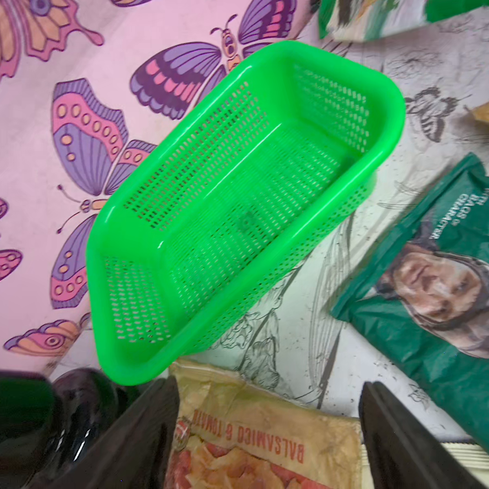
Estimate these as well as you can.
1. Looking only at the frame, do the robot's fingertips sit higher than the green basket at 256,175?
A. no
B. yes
A. no
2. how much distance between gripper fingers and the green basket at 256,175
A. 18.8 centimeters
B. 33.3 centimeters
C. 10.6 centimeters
B. 33.3 centimeters
